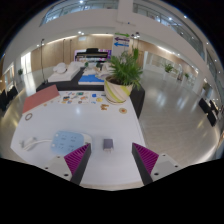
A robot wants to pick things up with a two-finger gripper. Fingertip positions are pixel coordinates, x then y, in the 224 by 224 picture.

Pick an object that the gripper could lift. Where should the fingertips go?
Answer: [[101, 144], [115, 145]]

